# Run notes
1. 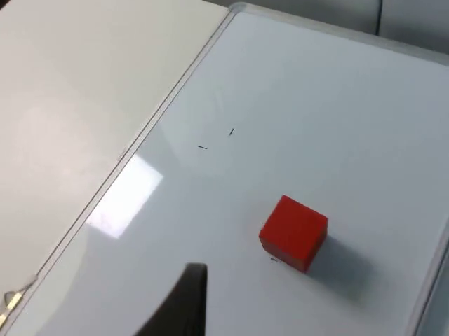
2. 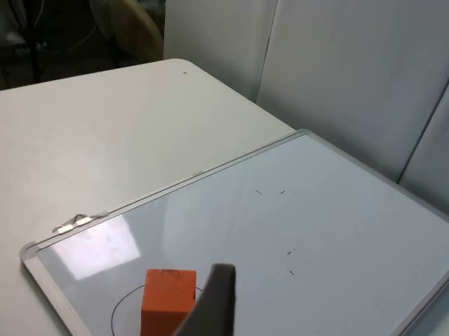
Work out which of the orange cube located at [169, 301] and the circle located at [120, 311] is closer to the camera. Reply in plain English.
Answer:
Comparing how far the orange cube located at [169, 301] and the circle located at [120, 311] are from the camera, the nearer is the orange cube.
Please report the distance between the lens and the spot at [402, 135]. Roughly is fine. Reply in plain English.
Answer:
By my estimate, the spot at [402, 135] is 77 cm from the camera.
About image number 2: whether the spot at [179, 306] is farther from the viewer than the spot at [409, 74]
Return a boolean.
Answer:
False
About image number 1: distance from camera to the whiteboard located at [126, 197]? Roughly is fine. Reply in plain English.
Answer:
The image puts the whiteboard located at [126, 197] at a depth of 53 cm.
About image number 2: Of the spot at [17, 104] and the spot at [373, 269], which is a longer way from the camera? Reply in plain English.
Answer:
Between the spot at [17, 104] and the spot at [373, 269], the object deeper in the scene is the spot at [17, 104].
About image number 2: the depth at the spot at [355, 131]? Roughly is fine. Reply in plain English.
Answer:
Measured from the camera, the spot at [355, 131] is 85 cm away.
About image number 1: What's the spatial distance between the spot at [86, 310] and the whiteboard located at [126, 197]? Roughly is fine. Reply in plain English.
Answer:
The actual distance between the spot at [86, 310] and the whiteboard located at [126, 197] is close to 14 cm.
